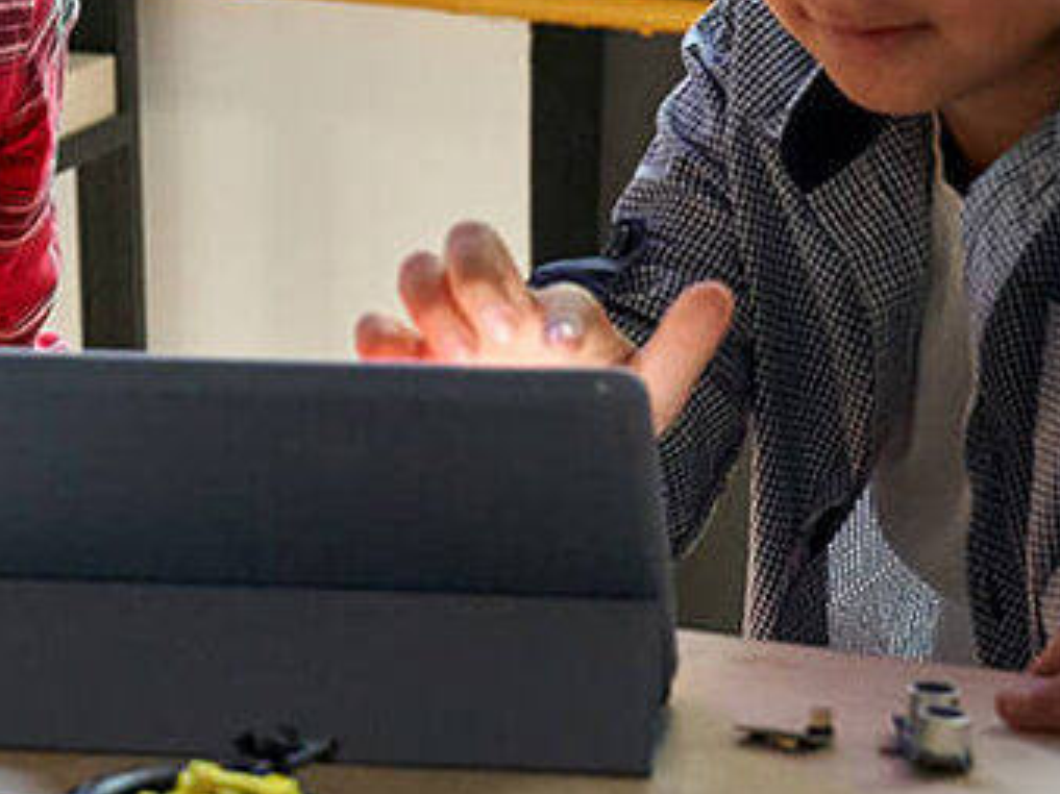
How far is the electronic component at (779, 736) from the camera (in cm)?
106.2
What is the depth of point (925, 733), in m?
1.04
